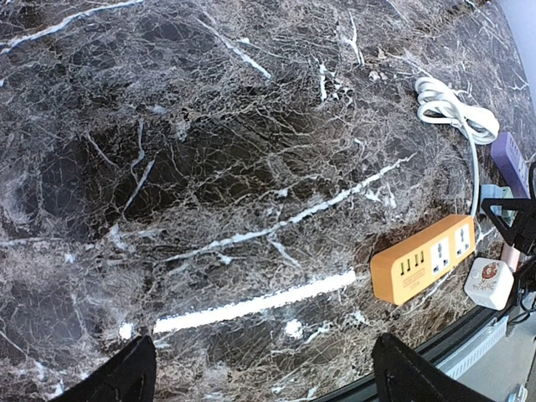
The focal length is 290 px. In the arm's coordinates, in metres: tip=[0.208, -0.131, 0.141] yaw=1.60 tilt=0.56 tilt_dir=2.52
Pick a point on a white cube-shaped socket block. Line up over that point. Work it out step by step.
White cube-shaped socket block: pixel (490, 280)
Where the gripper would land: (206, 275)
Gap right in the image ≈ 0.358 m
Gap up in the image ≈ -0.053 m
Image right, in the arm's axes = (cos(yaw), sin(yaw)) = (cos(1.60), sin(1.60)) = (-0.029, 1.000)
Image up, in the arm's axes = (-sin(yaw), cos(yaw)) = (-1.000, -0.029)
Move = gap right * image right + gap up * image up = 0.358 * (-0.029, 1.000) + (-0.053) * (-1.000, -0.029) = (0.043, 0.360) m
Goal = tip + move = (0.208, -0.131) + (0.043, 0.360) = (0.251, 0.229) m
Distance to move = sqrt(0.043^2 + 0.360^2) = 0.363 m
Lined up already (within 0.02 m)? 0.363 >= 0.02, so no
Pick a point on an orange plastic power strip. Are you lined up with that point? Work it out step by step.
Orange plastic power strip: pixel (408, 267)
Where the gripper would land: (206, 275)
Gap right in the image ≈ 0.184 m
Gap up in the image ≈ -0.008 m, ignoring height (the point only appears above the landing spot because of the viewpoint)
Image right, in the arm's axes = (cos(yaw), sin(yaw)) = (cos(1.60), sin(1.60)) = (-0.029, 1.000)
Image up, in the arm's axes = (-sin(yaw), cos(yaw)) = (-1.000, -0.029)
Move = gap right * image right + gap up * image up = 0.184 * (-0.029, 1.000) + (-0.008) * (-1.000, -0.029) = (0.003, 0.184) m
Goal = tip + move = (0.208, -0.131) + (0.003, 0.184) = (0.211, 0.053) m
Distance to move = sqrt(0.003^2 + 0.184^2) = 0.184 m
Lined up (within 0.02 m)? 0.184 >= 0.02, so no
